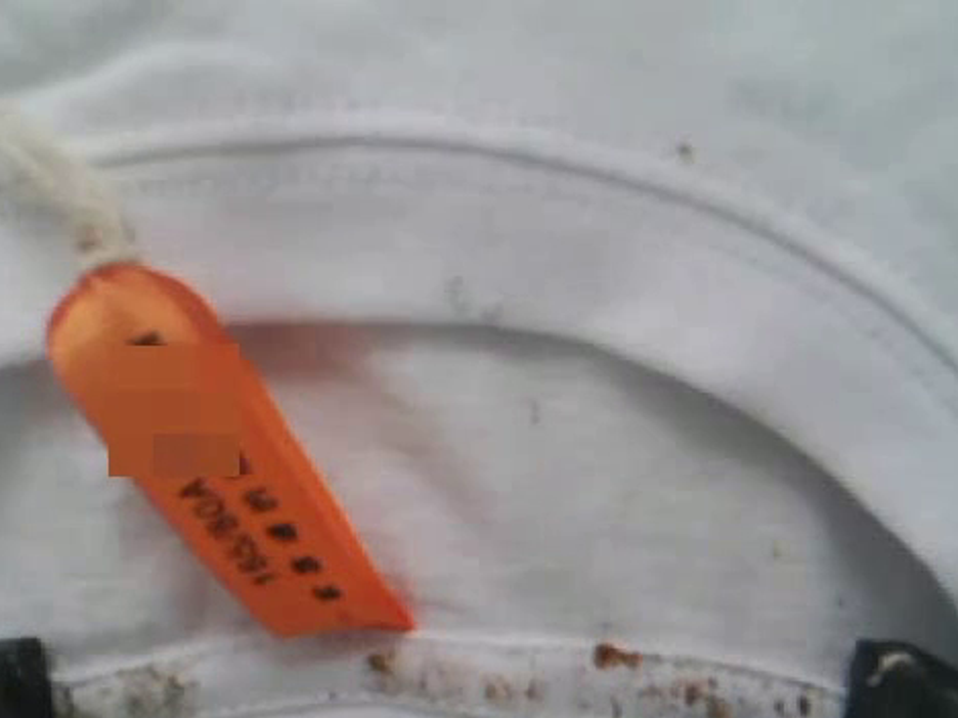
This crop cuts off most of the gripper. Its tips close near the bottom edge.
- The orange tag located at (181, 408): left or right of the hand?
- left
